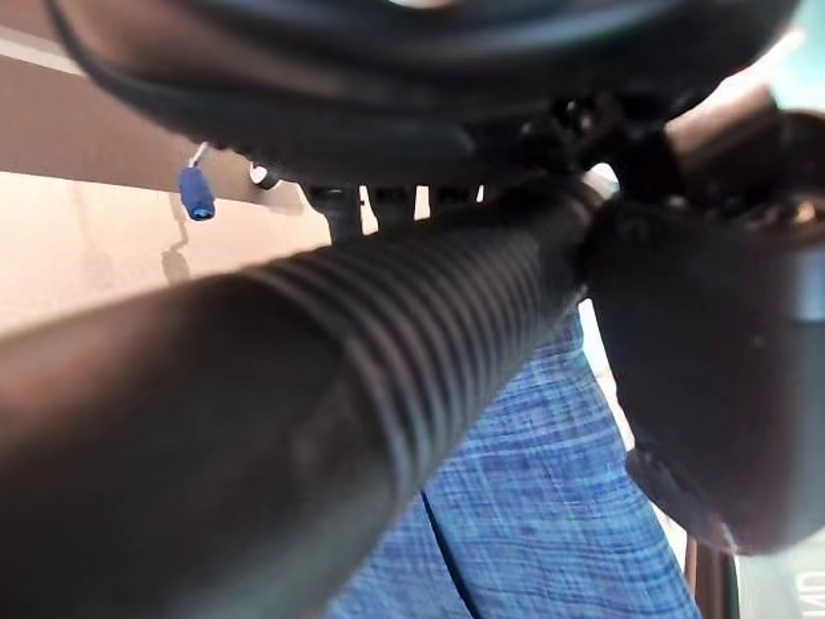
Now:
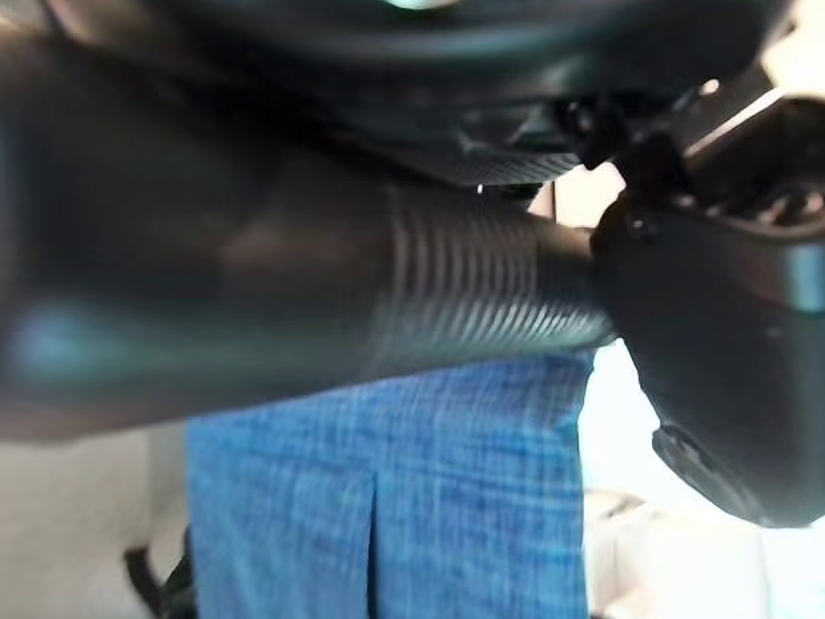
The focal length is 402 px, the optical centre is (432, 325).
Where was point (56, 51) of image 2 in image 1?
on the gripper
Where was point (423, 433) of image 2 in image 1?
hidden
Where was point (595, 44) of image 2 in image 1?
on the gripper
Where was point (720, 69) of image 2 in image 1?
on the gripper
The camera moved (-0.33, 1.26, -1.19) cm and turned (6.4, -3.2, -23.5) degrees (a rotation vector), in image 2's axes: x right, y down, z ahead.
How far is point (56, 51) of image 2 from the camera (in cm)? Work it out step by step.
Same point in image 1: it moves with the camera, so can't triangulate
Depth by eye ≈ 3.5 cm
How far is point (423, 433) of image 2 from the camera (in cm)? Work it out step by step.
Same point in image 1: hidden, so can't triangulate
Depth by eye ≈ 21.2 cm
